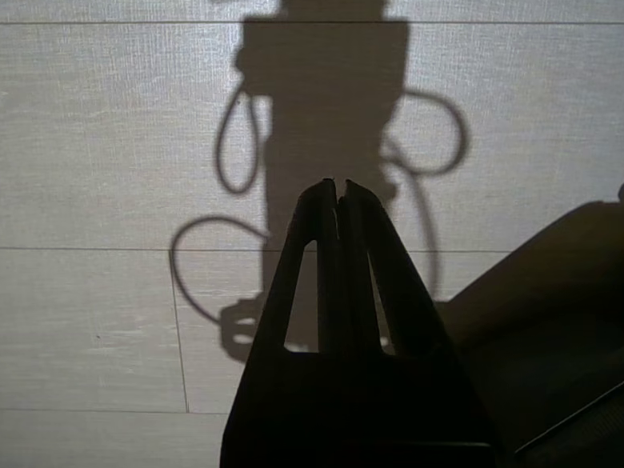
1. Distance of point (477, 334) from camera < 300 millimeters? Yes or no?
no
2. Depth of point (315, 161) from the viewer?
44.5 centimeters
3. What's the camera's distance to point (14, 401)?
55.5 centimeters
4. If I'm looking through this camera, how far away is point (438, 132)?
43.7 centimeters
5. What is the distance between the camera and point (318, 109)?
42.6 centimeters
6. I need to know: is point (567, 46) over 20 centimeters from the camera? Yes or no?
yes
